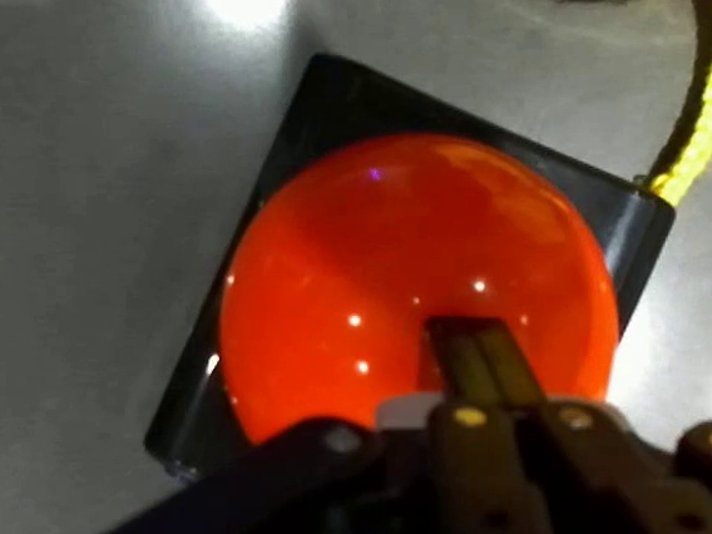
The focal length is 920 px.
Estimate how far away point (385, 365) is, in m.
0.18
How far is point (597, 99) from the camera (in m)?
0.29
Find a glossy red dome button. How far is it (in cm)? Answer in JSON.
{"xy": [415, 231], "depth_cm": 18.4}
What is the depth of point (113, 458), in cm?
29.7
